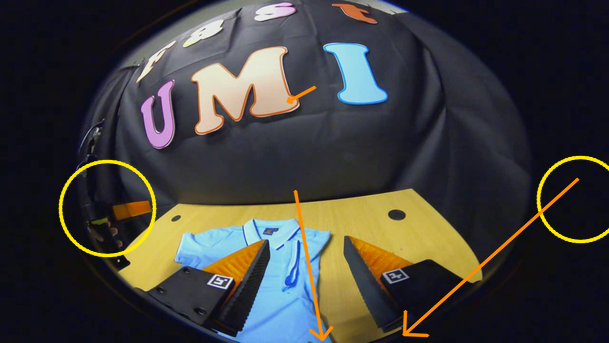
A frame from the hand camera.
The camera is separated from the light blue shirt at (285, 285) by 213mm.
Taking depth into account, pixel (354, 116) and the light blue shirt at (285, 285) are 517mm apart.
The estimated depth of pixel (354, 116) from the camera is 413mm.
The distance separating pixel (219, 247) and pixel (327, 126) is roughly 505mm.
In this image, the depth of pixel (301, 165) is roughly 480mm.
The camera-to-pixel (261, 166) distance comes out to 482mm.
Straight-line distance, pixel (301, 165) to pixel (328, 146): 106mm.
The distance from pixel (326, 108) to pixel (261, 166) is 288mm.
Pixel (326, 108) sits 407mm from the camera.
